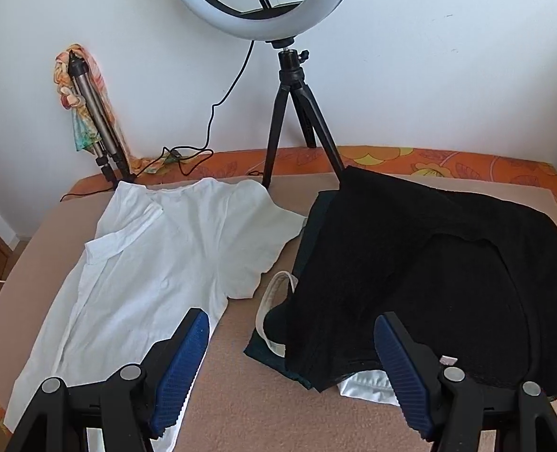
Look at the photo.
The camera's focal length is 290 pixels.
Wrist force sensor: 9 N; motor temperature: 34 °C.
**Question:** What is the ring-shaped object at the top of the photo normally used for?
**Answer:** It is normally used to light up a subject for photos or videos.

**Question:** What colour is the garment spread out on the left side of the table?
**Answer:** The garment on the left is white.

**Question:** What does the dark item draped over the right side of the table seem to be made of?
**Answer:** Soft woven fabric

**Question:** The tripod at (296, 95) closer than pixel (362, 117)? (yes/no)
**Answer:** Yes.

**Question:** camera-to-pixel (179, 52) minus camera-to-pixel (224, 319)?
**Answer:** Roughly 11.9 cm.

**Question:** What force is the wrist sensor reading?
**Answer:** The wrist force sensor is reading 9 N.

**Question:** What is the distance between the camera and the black garment at (430, 272)?
**Answer:** Roughly 21.3 cm.

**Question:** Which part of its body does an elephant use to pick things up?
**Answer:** An elephant uses its trunk to pick things up.

